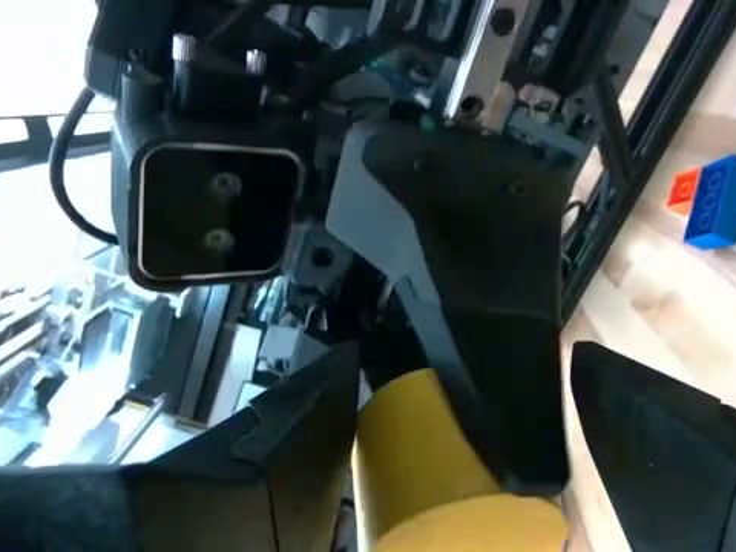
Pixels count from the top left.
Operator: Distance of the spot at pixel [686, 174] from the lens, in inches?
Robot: 14.9 inches
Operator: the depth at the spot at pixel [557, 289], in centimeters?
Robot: 10.9 centimeters
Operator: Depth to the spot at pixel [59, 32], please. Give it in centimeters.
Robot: 238.8 centimeters
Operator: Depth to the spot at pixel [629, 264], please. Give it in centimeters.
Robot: 45.9 centimeters
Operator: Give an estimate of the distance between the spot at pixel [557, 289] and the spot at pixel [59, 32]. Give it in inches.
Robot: 114.5 inches
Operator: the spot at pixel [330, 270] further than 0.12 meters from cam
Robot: yes
